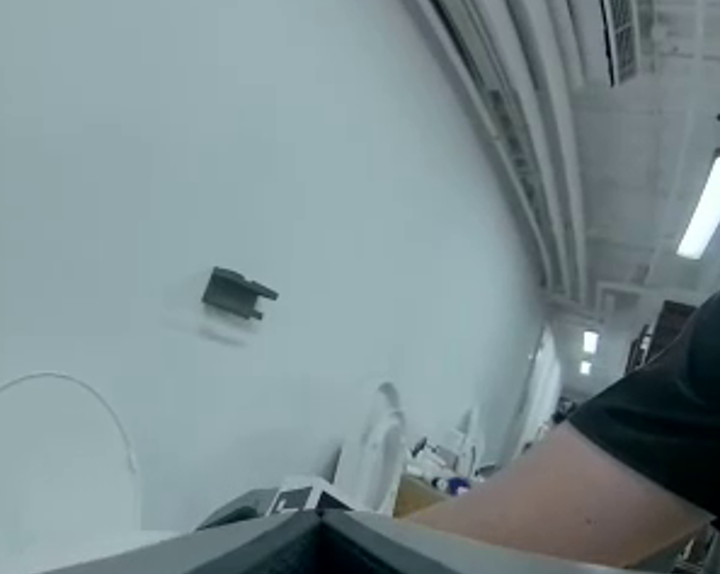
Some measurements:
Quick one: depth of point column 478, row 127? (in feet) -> 7.0 feet
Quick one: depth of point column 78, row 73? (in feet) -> 2.0 feet
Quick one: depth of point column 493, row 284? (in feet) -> 8.9 feet
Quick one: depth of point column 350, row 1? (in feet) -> 3.9 feet
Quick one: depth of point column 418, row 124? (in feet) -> 5.3 feet
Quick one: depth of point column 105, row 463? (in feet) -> 1.5 feet
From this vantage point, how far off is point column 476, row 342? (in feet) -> 8.6 feet
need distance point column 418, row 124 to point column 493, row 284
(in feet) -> 4.9 feet
